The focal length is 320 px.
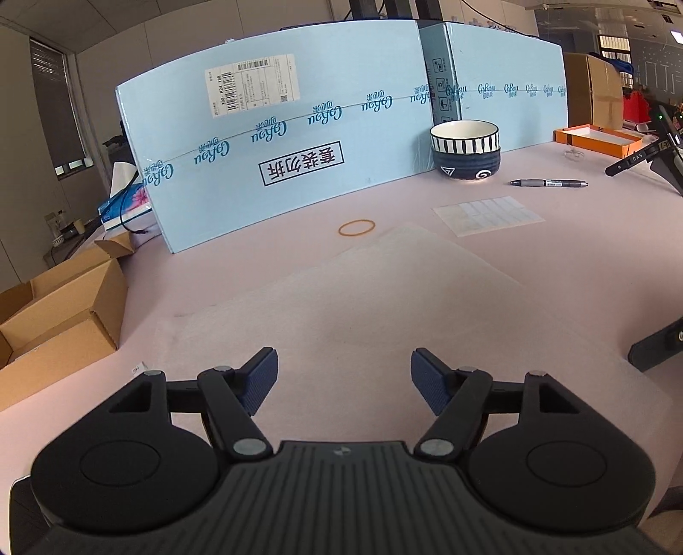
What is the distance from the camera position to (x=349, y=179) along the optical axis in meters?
0.500

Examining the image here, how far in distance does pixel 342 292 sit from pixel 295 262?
8.7cm

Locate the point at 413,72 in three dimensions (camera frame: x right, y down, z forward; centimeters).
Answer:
(11.7, -34.0, 44.3)

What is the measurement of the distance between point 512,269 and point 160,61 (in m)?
4.363

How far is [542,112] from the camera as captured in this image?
1.979ft

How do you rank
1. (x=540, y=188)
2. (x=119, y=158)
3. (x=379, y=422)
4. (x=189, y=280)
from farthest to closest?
(x=119, y=158) > (x=540, y=188) > (x=189, y=280) > (x=379, y=422)

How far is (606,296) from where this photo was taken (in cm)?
20.2

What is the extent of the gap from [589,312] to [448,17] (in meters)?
5.633

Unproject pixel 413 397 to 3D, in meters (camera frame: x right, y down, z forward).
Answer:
(0.043, 0.071, 0.179)

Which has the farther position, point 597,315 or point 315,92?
point 315,92

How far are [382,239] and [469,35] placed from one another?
0.476 metres

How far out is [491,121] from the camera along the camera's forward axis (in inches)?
21.62

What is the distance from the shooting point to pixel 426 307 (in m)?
0.244

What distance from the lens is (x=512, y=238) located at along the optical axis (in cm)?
30.2

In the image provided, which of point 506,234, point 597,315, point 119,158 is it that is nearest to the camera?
point 597,315

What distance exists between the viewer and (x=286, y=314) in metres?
0.271

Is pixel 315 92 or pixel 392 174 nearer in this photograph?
pixel 315 92

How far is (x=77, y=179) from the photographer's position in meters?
2.384

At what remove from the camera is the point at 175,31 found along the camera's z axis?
2649 mm

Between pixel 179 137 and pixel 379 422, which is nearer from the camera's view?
pixel 379 422

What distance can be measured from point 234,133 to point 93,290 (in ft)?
1.013

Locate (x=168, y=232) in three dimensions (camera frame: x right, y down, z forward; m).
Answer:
(-0.264, -0.070, 0.434)

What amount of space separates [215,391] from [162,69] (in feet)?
1.480
